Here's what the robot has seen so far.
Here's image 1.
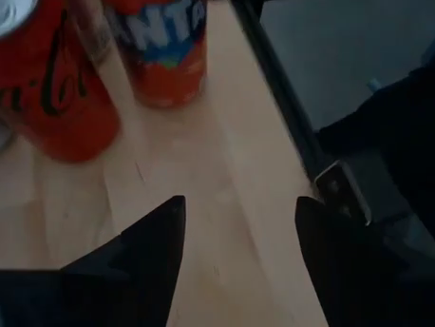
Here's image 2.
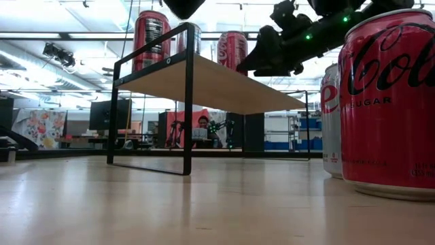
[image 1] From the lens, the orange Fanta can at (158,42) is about 0.183 m away.
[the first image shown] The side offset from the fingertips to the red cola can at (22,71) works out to 0.100 m left.
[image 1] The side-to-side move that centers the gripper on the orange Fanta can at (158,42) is 0.044 m left.
